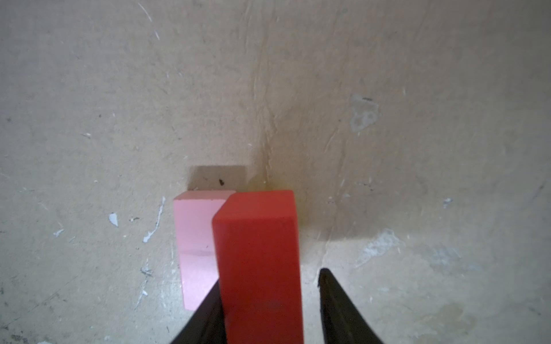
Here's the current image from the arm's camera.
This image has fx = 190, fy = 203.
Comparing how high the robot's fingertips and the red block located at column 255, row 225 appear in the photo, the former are lower.
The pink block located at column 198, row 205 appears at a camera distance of 3.8 inches.
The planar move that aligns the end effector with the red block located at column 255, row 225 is 0.2 inches left and 1.7 inches up.
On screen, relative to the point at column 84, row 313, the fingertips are higher.
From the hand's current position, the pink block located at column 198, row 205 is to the left.
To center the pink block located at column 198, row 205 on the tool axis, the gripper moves 1.4 inches left and 1.2 inches up.
